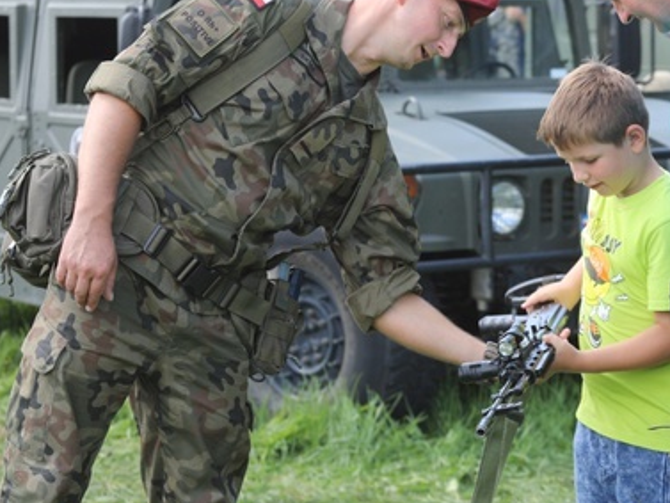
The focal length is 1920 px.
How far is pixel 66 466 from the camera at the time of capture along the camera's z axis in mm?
3575

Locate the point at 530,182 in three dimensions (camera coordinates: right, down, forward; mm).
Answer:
(646, -229, 6335)

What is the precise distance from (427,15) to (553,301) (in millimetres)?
700

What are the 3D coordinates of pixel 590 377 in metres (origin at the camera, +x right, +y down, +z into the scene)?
(0.49, 0.24, 3.68)

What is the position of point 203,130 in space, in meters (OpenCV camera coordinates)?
(-0.24, -0.22, 3.52)

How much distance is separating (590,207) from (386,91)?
10.3 ft

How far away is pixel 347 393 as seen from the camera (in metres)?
6.30

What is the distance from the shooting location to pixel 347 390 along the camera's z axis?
6.32 meters

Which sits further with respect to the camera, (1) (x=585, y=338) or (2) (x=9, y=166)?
(2) (x=9, y=166)

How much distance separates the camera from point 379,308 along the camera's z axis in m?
3.69

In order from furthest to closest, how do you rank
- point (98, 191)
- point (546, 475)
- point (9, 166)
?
point (9, 166)
point (546, 475)
point (98, 191)

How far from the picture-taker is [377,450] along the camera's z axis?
6.16 meters

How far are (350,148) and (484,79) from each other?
376 cm

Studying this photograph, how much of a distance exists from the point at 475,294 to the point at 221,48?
9.92 feet

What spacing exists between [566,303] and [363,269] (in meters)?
0.42

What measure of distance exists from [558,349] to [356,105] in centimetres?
58

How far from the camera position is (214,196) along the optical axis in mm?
3530

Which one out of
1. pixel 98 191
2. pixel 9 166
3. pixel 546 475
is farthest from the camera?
pixel 9 166

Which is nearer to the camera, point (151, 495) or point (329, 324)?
point (151, 495)

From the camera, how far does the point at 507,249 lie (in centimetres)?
631

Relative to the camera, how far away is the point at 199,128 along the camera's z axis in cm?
352

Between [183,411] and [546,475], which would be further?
[546,475]

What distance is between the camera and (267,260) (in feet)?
12.2
